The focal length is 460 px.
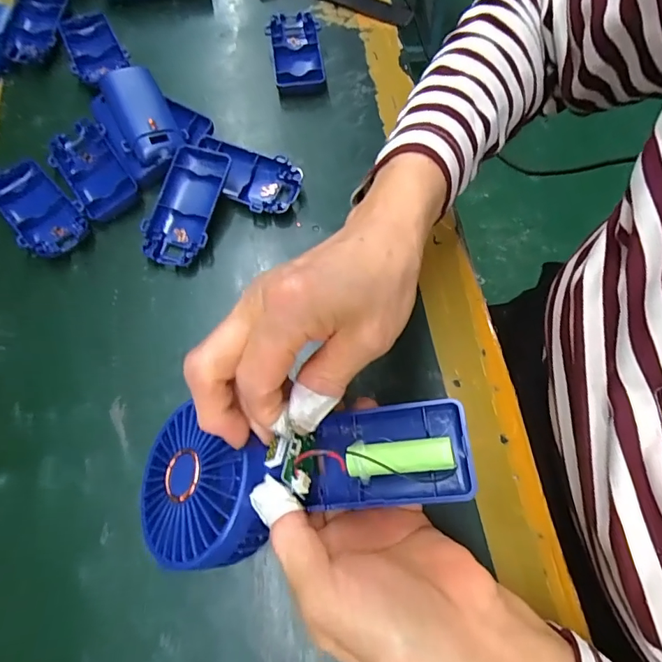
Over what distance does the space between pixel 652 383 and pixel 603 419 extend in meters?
0.03

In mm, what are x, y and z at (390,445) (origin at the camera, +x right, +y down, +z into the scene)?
(27, 53, 213)

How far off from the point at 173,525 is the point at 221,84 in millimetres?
369

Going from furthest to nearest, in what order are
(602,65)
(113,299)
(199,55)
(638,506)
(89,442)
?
(199,55), (113,299), (89,442), (602,65), (638,506)

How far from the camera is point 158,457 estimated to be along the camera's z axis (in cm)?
26.2

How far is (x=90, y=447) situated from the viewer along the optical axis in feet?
0.96

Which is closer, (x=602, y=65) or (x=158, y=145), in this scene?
(x=602, y=65)

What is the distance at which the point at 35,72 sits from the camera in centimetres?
43.4

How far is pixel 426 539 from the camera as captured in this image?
205 mm

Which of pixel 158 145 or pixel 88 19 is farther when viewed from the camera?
pixel 88 19

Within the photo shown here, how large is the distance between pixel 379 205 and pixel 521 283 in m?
1.07

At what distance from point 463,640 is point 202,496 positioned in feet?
0.43

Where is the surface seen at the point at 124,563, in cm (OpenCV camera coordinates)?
(-12.3, 13.9, 27.3)

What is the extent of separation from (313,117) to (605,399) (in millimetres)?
328

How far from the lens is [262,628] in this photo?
0.26m

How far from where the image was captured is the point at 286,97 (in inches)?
16.39

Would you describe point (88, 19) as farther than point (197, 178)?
Yes

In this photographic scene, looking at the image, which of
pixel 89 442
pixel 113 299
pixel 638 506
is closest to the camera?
pixel 638 506

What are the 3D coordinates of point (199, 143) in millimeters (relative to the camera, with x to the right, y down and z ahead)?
(-109, -156, 381)

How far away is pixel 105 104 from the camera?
382 millimetres

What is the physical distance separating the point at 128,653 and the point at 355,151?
37.8cm

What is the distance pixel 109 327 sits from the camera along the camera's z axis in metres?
0.33

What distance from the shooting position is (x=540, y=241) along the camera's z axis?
122.0 cm
